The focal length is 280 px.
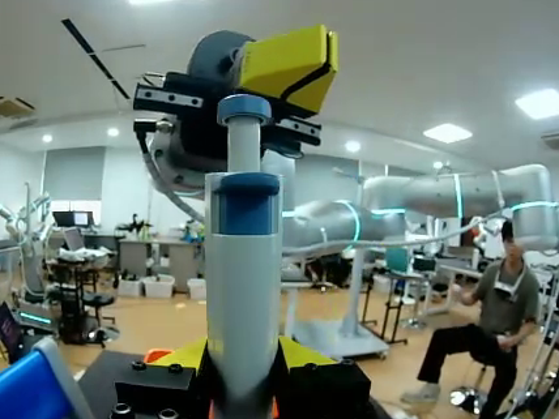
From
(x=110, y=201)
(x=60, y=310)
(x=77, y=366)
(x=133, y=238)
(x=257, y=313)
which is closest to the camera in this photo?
(x=257, y=313)

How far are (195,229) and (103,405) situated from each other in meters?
3.794

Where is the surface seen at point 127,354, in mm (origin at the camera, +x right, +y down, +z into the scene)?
(-408, 395, 599)

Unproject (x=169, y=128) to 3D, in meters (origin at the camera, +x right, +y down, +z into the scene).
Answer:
(-0.090, -0.070, 0.214)

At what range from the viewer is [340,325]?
264.9cm

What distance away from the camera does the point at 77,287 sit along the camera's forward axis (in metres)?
2.080

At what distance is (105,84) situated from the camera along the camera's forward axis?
97.49 inches

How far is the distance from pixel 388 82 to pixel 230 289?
3130mm

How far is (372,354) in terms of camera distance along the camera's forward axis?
7.211 feet

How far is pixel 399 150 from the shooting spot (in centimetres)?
491.9

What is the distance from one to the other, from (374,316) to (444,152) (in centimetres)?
351.0

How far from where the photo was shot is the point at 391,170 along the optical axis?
626.8 cm

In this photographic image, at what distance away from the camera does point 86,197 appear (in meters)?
4.659

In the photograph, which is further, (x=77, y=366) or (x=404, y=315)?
(x=404, y=315)

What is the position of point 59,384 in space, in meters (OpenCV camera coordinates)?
(-0.196, 0.157, 0.154)

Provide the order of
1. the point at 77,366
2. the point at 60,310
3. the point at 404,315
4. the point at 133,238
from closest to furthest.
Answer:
the point at 77,366 → the point at 60,310 → the point at 404,315 → the point at 133,238

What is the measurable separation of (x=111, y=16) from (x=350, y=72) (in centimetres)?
221.4

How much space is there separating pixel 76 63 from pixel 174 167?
284.0 centimetres

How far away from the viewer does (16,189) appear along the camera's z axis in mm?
3573

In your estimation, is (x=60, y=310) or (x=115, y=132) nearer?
(x=60, y=310)

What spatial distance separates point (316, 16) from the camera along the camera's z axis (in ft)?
5.536

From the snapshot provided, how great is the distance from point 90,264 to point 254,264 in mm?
2266

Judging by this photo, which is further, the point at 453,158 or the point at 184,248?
the point at 453,158
